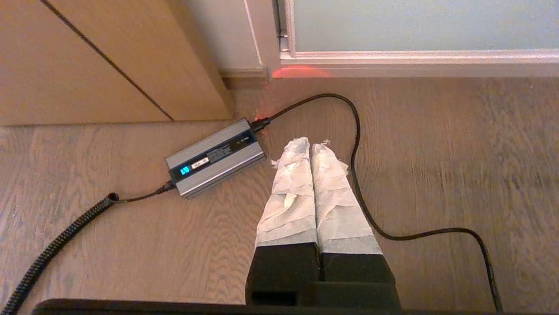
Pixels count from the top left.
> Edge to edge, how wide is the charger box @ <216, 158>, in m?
~0.111 metres
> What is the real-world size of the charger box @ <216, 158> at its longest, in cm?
~22.6 centimetres
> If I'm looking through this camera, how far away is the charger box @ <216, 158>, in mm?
~687 millimetres
